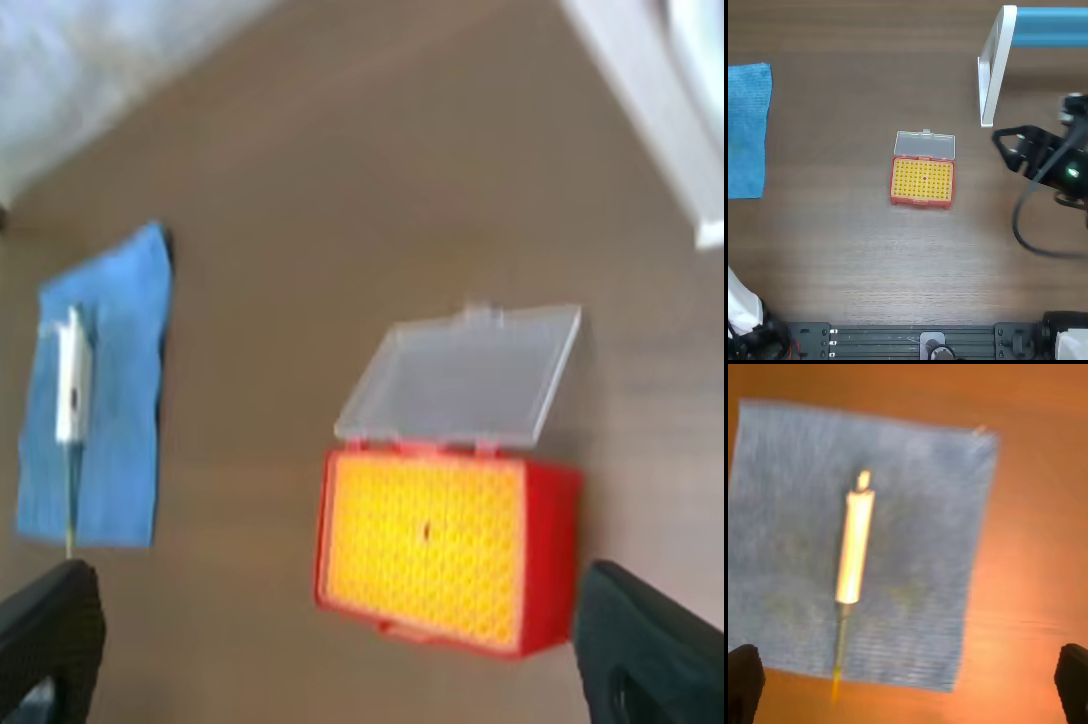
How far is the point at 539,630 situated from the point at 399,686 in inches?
4.88

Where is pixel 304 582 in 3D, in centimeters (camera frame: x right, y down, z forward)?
(-3.9, 14.8, 43.9)

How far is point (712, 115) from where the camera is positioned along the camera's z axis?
249 millimetres

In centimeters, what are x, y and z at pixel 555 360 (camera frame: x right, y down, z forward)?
(9.7, 0.0, 33.4)

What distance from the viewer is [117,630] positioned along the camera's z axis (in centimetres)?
57.8

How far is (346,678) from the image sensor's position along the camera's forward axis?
15.81 inches

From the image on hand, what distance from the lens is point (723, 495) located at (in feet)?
0.942

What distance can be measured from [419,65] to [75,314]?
0.461 meters

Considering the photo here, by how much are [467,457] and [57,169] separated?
78.6cm

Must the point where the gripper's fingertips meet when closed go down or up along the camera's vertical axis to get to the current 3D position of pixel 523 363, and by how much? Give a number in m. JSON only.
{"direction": "up", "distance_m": 0.035}

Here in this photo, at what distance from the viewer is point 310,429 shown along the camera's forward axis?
0.461 meters

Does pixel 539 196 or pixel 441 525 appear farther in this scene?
pixel 539 196

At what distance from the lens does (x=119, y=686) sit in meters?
0.561

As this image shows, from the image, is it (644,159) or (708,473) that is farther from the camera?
(644,159)

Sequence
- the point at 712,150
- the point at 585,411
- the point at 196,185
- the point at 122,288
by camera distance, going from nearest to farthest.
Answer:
1. the point at 712,150
2. the point at 585,411
3. the point at 196,185
4. the point at 122,288

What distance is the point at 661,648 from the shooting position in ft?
0.288

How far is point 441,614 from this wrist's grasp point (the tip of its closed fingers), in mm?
224

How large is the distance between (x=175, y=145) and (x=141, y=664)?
490 mm

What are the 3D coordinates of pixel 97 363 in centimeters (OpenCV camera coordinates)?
(-27.9, 0.1, 68.4)

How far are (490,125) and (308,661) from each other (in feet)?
1.169

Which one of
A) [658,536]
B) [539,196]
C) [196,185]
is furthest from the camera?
[196,185]

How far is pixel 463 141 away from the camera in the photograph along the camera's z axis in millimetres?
418

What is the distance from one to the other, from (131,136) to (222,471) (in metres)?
0.432

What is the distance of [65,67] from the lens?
2.292 ft

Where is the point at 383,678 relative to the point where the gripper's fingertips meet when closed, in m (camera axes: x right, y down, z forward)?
(0.016, 0.150, 0.287)

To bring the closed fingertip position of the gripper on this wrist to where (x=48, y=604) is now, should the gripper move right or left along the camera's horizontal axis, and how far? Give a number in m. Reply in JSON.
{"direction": "left", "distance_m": 0.040}

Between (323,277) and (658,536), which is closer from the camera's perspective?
(658,536)
